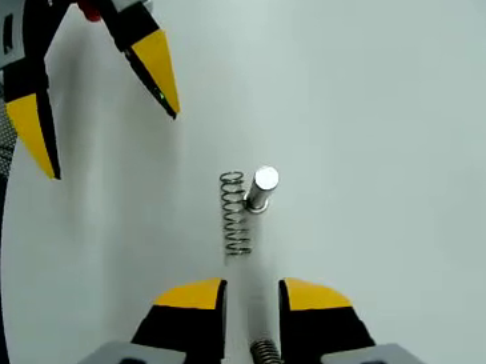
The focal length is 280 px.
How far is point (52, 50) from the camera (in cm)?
21.8
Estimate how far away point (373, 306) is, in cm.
16.1
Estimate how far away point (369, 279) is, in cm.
16.9
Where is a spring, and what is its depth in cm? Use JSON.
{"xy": [236, 232], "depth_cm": 17.4}
